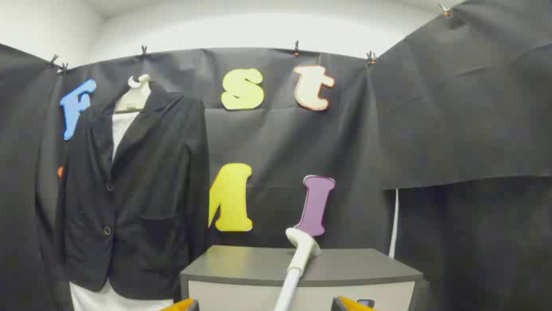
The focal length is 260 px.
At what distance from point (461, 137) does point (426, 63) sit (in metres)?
0.355

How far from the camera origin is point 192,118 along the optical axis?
0.734m

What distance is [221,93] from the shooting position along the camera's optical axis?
1.148m

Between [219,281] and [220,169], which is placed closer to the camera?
[219,281]

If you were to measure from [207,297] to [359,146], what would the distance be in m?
0.917

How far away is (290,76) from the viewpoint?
46.77 inches

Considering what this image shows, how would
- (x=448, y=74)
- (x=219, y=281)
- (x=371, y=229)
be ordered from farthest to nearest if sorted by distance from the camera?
(x=371, y=229) → (x=448, y=74) → (x=219, y=281)

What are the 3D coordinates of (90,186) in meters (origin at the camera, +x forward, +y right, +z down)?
(0.567, -0.506, 0.071)

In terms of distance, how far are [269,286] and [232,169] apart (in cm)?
69.4

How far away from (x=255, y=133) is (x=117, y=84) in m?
0.752

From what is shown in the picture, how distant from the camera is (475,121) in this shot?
1.880 feet

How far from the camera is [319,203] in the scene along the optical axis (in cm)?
106.6

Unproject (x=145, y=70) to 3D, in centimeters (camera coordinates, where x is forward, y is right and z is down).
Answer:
(109.4, -62.4, -51.4)

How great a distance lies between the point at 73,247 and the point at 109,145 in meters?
0.357

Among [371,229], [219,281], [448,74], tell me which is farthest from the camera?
[371,229]

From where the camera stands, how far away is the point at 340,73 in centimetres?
118.0

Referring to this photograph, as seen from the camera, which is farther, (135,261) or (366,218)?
(366,218)

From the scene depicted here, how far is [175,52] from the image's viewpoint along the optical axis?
114.1 cm

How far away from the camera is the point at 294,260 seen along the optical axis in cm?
49.1

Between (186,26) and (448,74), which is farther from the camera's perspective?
(186,26)

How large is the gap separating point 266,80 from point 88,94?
2.944 feet

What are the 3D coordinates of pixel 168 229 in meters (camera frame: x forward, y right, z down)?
(0.589, -0.274, 0.208)

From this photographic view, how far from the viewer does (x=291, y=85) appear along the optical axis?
1.172 metres
